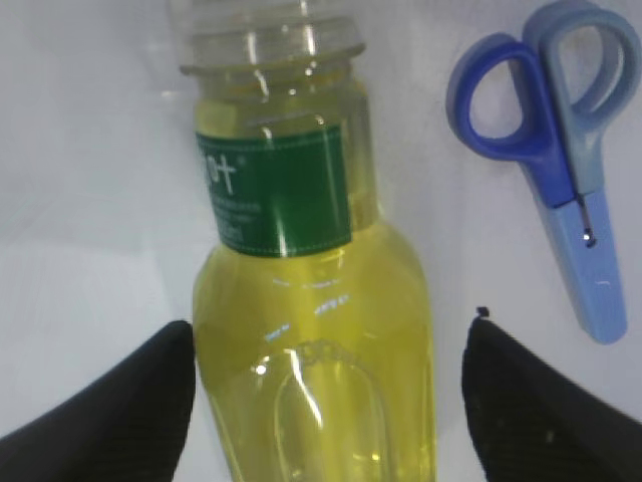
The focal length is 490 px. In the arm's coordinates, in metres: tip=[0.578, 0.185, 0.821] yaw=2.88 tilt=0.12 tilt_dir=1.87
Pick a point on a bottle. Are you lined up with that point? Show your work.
Bottle: pixel (313, 335)
Where the gripper would land: (333, 369)
Error right in the picture ~ -0.005 m
Error up in the picture ~ 0.014 m
Picture right, in the arm's axes = (cos(yaw), sin(yaw)) = (cos(2.88), sin(2.88)) = (-0.966, 0.259)
Picture up, in the arm's axes = (-sin(yaw), cos(yaw)) = (-0.259, -0.966)
Move = error right * picture right + error up * picture up = -0.005 * (-0.966, 0.259) + 0.014 * (-0.259, -0.966) = (0.001, -0.015) m
New position = tip + move = (0.578, 0.185) + (0.001, -0.015) = (0.579, 0.170) m
Distance to move = sqrt(0.001**2 + (-0.015)**2) = 0.015 m
Lined up (within 0.02 m)? 0.015 < 0.02, so yes
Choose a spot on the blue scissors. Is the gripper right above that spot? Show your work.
Blue scissors: pixel (556, 145)
Where the gripper would land: (333, 369)
Error right in the picture ~ 0.070 m
Error up in the picture ~ 0.039 m
Picture right, in the arm's axes = (cos(yaw), sin(yaw)) = (cos(2.88), sin(2.88)) = (-0.966, 0.259)
Picture up, in the arm's axes = (-sin(yaw), cos(yaw)) = (-0.259, -0.966)
Move = error right * picture right + error up * picture up = 0.070 * (-0.966, 0.259) + 0.039 * (-0.259, -0.966) = (-0.078, -0.020) m
New position = tip + move = (0.578, 0.185) + (-0.078, -0.020) = (0.500, 0.165) m
Distance to move = sqrt((-0.078)**2 + (-0.020)**2) = 0.081 m
Lined up (within 0.02 m)? 0.081 >= 0.02, so no
